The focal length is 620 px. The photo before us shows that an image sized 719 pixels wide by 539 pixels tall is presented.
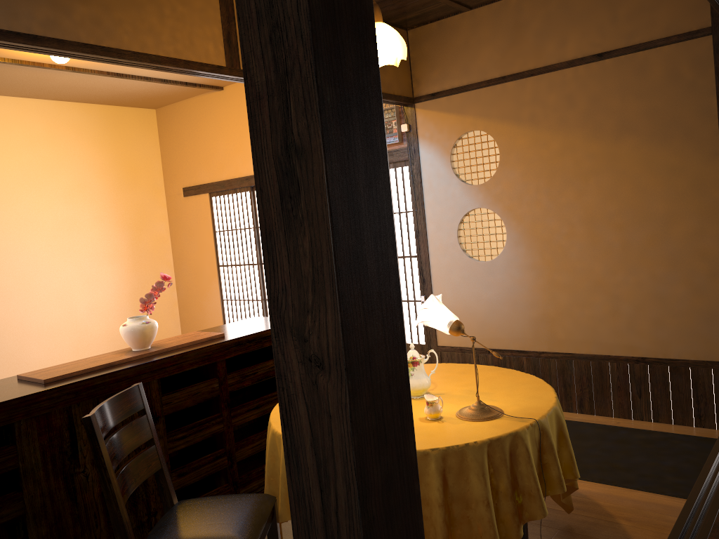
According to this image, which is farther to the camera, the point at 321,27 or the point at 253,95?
the point at 253,95

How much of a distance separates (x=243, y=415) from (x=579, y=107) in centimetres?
299

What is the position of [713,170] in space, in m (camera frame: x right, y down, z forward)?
(2.17, -0.50, 3.81)

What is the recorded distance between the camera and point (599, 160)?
4.23 metres

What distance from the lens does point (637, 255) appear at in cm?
413

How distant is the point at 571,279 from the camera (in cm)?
443

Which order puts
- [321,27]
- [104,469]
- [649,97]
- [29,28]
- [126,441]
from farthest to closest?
[649,97], [29,28], [126,441], [104,469], [321,27]

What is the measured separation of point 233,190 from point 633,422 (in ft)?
14.3

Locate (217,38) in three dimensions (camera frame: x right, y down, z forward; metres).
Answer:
(-0.80, -1.20, 3.52)

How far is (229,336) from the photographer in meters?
3.46

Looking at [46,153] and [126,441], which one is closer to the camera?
[126,441]

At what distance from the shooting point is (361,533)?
637 millimetres

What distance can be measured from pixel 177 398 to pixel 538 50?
3.32m

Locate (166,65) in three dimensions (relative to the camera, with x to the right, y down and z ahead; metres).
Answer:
(-1.00, -0.97, 3.24)

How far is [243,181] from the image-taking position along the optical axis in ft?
21.1

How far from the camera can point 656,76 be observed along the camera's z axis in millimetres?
3957

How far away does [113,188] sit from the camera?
680cm

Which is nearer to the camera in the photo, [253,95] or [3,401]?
[253,95]

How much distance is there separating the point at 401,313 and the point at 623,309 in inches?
155

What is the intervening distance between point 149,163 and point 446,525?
599 centimetres

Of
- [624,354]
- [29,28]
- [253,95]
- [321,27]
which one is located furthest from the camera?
[624,354]

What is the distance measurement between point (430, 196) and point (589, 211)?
1282 millimetres

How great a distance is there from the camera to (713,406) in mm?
3936
